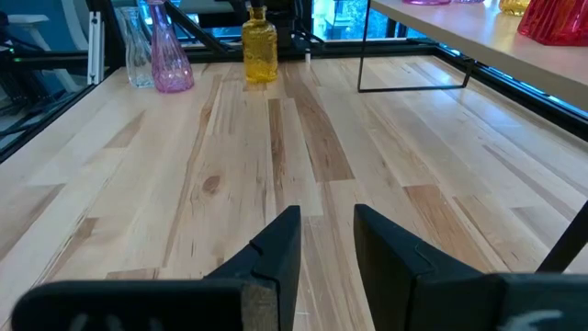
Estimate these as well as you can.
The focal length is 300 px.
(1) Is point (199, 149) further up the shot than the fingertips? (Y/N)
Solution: Y
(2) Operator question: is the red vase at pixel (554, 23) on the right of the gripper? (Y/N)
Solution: Y
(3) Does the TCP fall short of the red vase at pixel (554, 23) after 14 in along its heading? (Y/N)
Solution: N
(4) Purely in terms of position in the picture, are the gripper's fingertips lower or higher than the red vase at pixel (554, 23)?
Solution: lower
